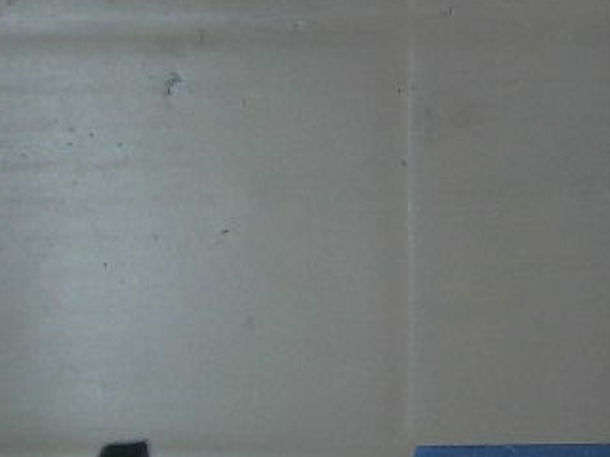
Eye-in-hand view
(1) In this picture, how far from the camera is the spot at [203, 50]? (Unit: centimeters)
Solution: approximately 44.3cm
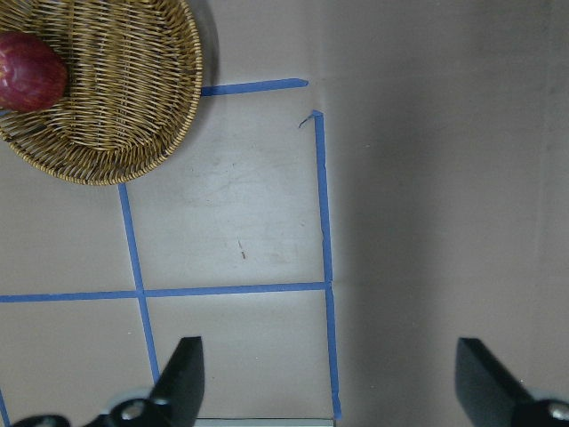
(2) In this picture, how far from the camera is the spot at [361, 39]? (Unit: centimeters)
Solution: approximately 43.1cm
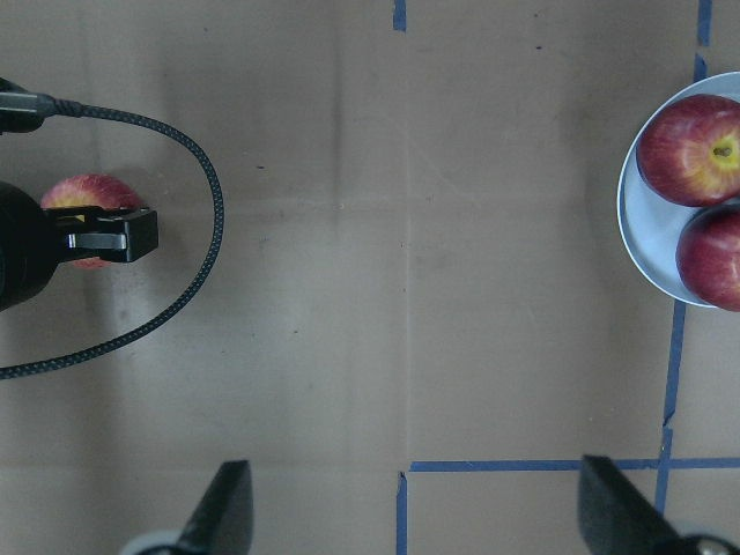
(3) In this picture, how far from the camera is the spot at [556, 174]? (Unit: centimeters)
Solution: approximately 43.6cm
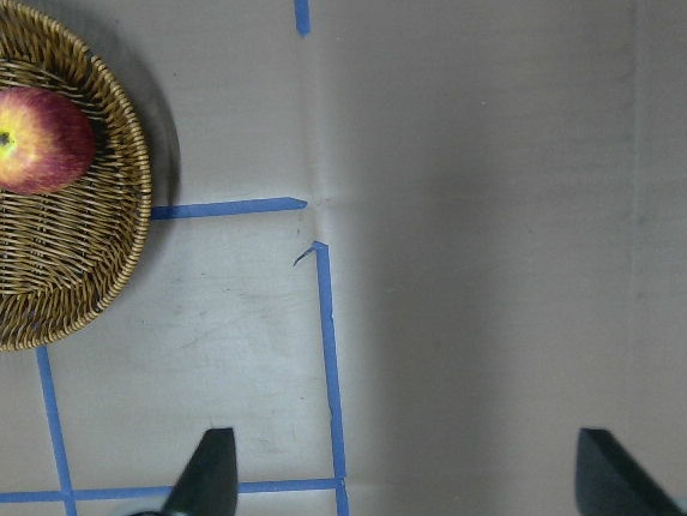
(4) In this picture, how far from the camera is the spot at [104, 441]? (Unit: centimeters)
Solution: approximately 47.8cm
